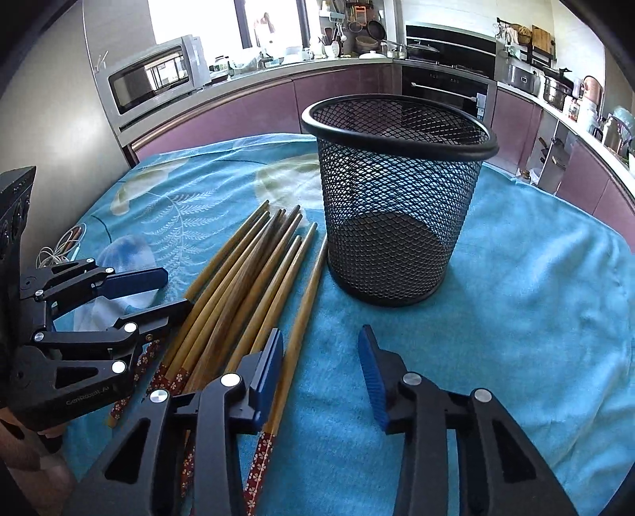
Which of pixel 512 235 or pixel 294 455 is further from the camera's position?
pixel 512 235

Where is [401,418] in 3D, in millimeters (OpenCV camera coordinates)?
(26, 44, 63)

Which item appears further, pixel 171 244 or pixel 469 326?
pixel 171 244

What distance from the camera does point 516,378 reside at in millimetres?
96

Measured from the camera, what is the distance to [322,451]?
9.4 cm

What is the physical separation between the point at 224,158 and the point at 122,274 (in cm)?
22.2

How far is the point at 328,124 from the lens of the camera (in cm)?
11.0

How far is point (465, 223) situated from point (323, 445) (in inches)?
7.44

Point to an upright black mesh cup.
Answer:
(397, 198)

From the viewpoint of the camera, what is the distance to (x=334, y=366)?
12.0 centimetres

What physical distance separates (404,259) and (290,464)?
114 millimetres

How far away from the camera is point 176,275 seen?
17.3cm

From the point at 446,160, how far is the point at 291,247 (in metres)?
0.125

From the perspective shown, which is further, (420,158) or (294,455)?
(294,455)

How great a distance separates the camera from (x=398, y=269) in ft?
0.380

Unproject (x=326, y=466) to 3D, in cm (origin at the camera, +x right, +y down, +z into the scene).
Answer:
(0.4, 9.0, 8.8)

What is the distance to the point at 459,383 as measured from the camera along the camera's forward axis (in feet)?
0.340

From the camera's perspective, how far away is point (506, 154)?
1.474 metres
